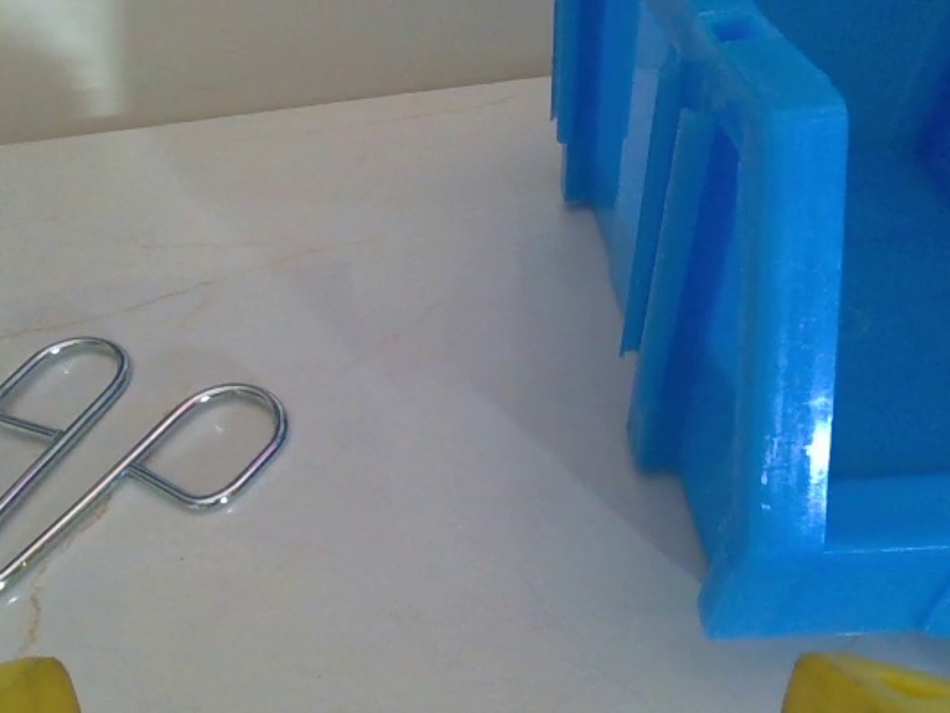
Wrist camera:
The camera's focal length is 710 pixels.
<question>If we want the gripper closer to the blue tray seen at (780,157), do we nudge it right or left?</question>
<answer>right</answer>
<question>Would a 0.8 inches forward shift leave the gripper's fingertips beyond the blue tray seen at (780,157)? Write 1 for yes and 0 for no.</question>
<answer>0</answer>
